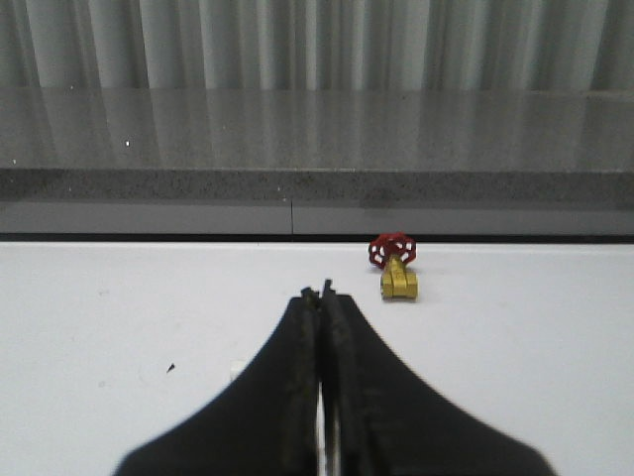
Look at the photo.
### Is the distance from the camera to the surface at 457,417 smaller than the distance from the camera to the surface at 576,378? Return a boolean.
true

### Measure the surface at 26,403 to the surface at 457,417, straight line. Tell me briefly.
roughly 0.391 m

### Work out which of the surface at 275,86 and the surface at 555,232 is closer to the camera. Tell me briefly.
The surface at 555,232 is closer.

### How far is the surface at 576,378 from the surface at 555,232? Tell me briefly.
Approximately 0.257 m.

### How far away does the surface at 26,403 sit from the point where this was shot? Tell me briefly.
Roughly 0.361 m.

### How far back from the lens is the surface at 550,379? Tell me briefly.
I'd estimate 0.382 m.

### Let me know the depth of the surface at 133,308. Tell me briefly.
I'd say 0.475 m.

### What's the distance between the surface at 133,308 and the surface at 275,86? Tell me briefly.
Approximately 0.775 m.

